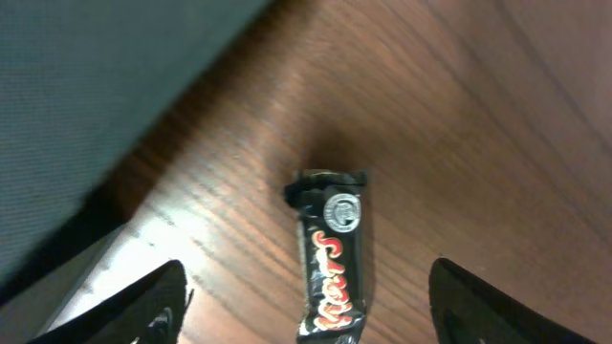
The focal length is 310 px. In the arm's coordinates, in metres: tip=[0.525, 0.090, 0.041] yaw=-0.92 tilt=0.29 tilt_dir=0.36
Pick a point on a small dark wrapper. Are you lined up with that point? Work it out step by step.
Small dark wrapper: at (323, 194)
Where the gripper would land: (295, 239)
Gap right in the picture ≈ 0.011 m
Gap up in the picture ≈ 0.021 m
Picture right, in the arm's axes = (cos(yaw), sin(yaw)) = (cos(-0.92), sin(-0.92)) = (0.606, -0.796)
Picture up, in the arm's axes = (-sin(yaw), cos(yaw)) = (0.796, 0.606)
Move = gap right × picture right + gap up × picture up = 0.011 × (0.606, -0.796) + 0.021 × (0.796, 0.606) = (0.023, 0.004) m
Target = tip + move = (0.525, 0.090) + (0.023, 0.004) = (0.548, 0.094) m
Length of the move = √(0.023² + 0.004²) = 0.023 m
Lined up (within 0.02 m)? 0.023 ≥ 0.02, so no
